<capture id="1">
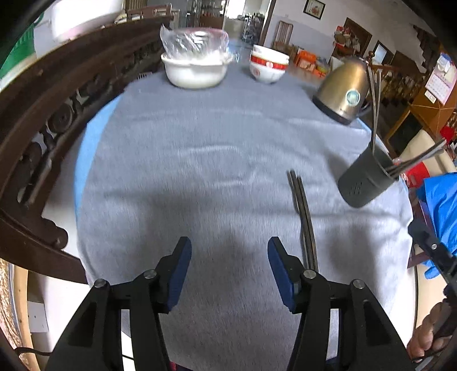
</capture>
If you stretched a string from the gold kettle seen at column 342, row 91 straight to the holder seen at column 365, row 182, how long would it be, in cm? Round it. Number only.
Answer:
32
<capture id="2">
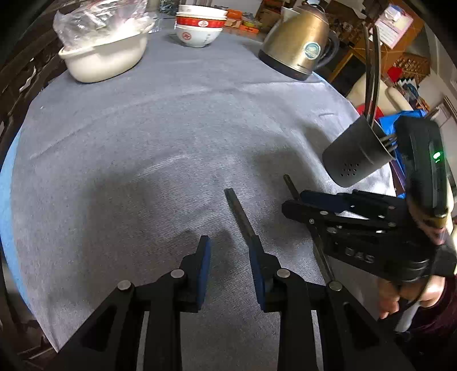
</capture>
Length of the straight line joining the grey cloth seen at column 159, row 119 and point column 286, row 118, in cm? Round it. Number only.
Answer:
20
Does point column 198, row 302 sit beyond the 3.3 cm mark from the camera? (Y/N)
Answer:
Y
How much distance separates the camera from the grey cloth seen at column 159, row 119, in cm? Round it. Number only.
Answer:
19
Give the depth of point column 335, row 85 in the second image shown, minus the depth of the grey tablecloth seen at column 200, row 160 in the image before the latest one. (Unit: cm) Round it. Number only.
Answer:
137
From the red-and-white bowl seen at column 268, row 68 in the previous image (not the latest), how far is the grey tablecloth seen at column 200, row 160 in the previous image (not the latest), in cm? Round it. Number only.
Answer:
37
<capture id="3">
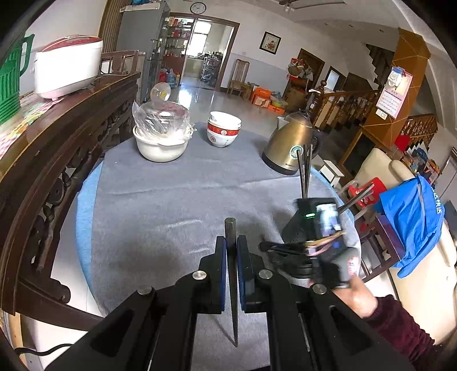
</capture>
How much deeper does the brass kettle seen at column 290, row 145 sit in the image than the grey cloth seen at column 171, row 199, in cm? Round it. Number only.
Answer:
15
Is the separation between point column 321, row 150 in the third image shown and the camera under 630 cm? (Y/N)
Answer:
Y
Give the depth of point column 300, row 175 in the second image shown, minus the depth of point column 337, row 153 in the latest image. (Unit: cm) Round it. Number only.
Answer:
-221
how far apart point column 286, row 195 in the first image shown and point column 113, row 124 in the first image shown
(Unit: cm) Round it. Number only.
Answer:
34
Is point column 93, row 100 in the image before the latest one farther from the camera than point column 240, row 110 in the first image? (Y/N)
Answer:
N
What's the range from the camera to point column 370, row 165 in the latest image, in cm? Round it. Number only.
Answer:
146
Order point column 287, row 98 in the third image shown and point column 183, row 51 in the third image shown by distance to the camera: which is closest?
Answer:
point column 183, row 51 in the third image shown
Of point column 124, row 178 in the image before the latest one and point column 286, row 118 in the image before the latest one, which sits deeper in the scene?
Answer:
point column 286, row 118 in the image before the latest one
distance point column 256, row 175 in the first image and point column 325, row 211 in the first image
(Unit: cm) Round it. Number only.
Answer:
12
